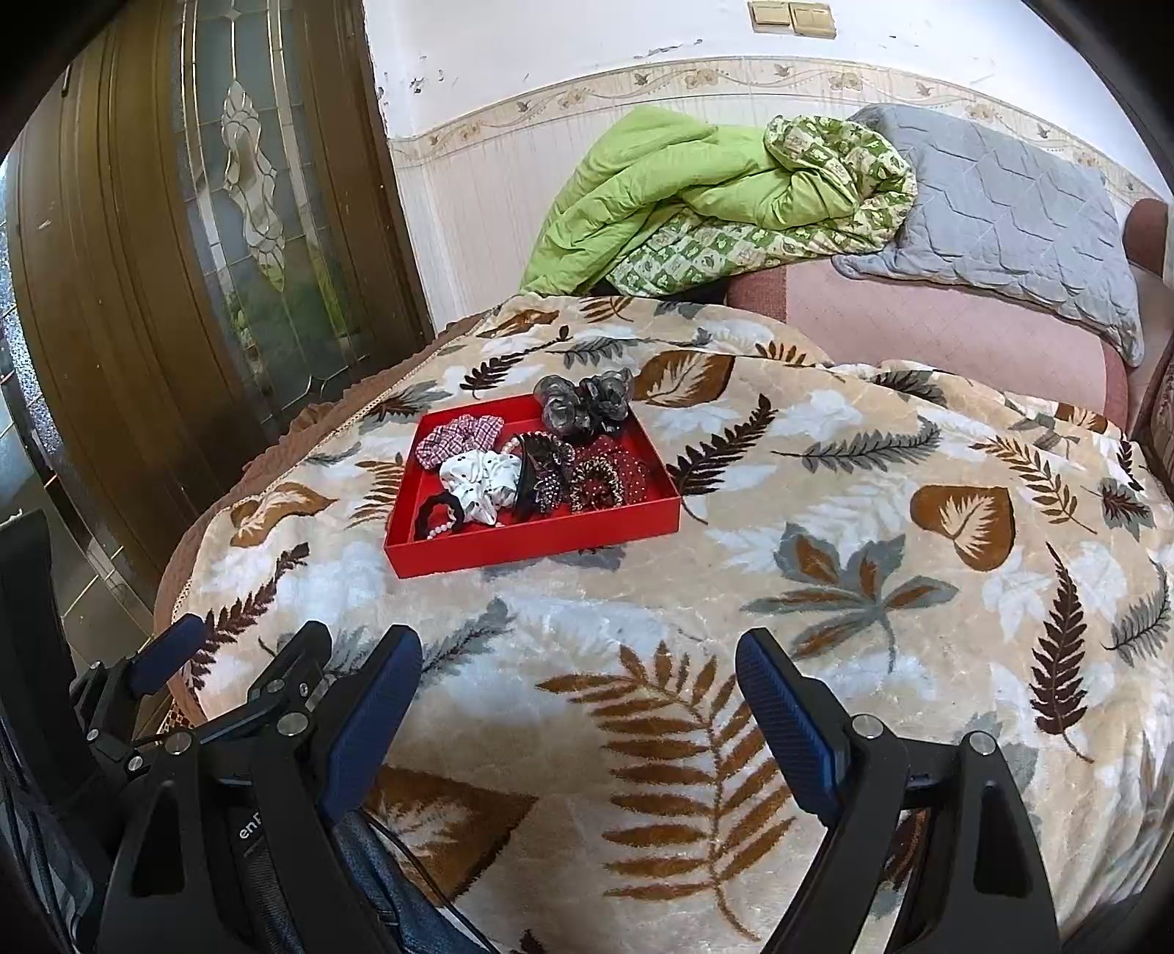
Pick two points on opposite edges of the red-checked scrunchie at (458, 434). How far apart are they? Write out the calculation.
Actual size ≈ 10.2 cm
Edge pixels: (415, 454), (505, 422)
Apparent size = √((505 - 415)² + (454 - 422)²) = 96 px
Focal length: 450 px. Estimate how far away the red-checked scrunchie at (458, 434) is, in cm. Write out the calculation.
Depth = focal length × actual size / apparent size = 450 × 10.2 / 96 = 47.8 cm
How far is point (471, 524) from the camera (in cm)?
38.5
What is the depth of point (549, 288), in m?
0.764
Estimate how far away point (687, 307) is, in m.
0.644
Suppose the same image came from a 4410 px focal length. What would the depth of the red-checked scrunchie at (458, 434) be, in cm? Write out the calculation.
Depth = focal length × actual size / apparent size = 4410 × 10.2 / 96 = 468.6 cm
